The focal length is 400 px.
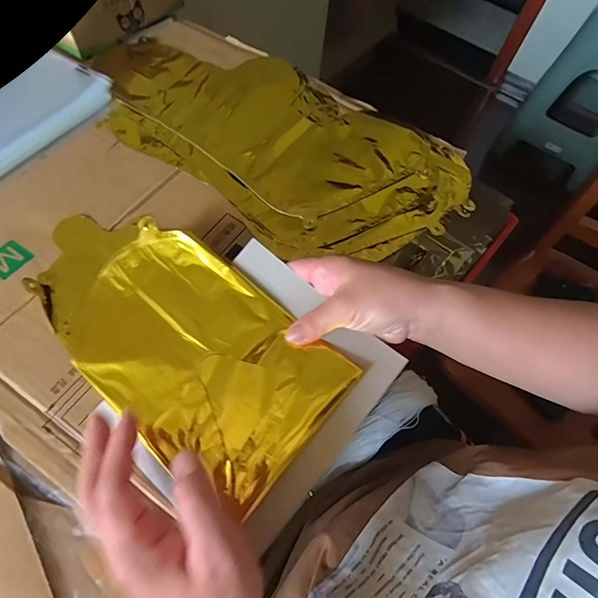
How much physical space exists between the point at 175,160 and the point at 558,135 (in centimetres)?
170.0

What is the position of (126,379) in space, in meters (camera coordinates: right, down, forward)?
(-0.135, 0.063, 0.311)

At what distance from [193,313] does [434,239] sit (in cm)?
57.8

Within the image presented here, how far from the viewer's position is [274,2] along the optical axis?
48.11 inches

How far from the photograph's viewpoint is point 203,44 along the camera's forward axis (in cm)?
55.2

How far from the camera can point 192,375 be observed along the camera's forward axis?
0.310m

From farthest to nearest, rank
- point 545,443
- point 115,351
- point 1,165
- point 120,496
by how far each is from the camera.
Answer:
point 545,443, point 1,165, point 115,351, point 120,496

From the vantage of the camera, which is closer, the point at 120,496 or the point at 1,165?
the point at 120,496

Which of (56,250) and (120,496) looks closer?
(120,496)

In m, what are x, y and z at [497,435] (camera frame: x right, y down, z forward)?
(0.278, 0.190, 0.553)

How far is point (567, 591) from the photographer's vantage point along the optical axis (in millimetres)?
175

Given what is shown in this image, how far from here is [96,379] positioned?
0.310 meters

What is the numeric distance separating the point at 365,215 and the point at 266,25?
1.200 meters

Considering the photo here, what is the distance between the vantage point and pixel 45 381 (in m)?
0.319

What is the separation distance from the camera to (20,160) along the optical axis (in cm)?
42.8

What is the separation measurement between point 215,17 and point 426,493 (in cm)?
154.4

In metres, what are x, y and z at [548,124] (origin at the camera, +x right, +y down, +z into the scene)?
(0.985, -0.689, 1.558)

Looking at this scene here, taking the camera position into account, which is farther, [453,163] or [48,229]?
[453,163]

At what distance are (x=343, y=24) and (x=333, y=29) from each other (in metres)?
0.053

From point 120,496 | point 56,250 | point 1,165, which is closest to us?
point 120,496

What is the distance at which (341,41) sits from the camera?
172.7 cm

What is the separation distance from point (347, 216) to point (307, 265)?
117 mm

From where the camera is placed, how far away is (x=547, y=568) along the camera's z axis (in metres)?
0.186
